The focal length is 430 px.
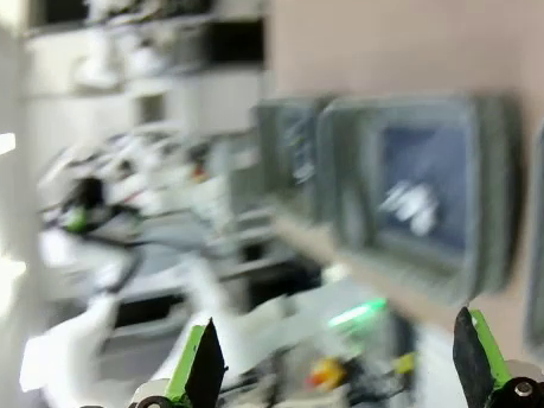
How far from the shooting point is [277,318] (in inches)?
36.92

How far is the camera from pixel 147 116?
6.161 meters

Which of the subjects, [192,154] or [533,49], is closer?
[533,49]

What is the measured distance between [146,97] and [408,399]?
6036 millimetres

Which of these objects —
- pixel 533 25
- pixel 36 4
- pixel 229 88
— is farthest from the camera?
pixel 36 4

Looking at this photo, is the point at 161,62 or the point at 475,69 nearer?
the point at 475,69

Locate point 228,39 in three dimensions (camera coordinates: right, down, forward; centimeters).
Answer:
(-25.4, -90.5, 228.7)

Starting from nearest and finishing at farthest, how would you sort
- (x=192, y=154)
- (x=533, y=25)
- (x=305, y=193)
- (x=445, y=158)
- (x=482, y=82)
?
(x=533, y=25) < (x=482, y=82) < (x=445, y=158) < (x=305, y=193) < (x=192, y=154)

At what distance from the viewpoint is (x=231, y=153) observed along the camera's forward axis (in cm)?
209.6

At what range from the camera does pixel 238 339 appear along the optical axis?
2.780 ft

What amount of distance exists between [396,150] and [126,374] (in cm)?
476.4

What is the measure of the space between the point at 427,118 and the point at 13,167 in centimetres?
566.1

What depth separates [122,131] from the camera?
239.43 inches

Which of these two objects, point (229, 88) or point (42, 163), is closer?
point (229, 88)

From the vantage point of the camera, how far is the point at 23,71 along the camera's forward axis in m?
5.588

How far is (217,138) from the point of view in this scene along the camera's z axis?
2.162 meters

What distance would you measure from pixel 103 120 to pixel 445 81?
6.214 meters

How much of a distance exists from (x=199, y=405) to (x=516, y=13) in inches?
18.01

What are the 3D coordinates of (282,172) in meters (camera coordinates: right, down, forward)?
(0.024, -0.071, 0.987)

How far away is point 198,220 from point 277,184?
60.04 inches

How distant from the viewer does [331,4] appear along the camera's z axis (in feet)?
2.386

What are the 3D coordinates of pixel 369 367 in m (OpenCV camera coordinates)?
(0.231, 0.396, 0.987)

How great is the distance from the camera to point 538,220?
0.308 metres
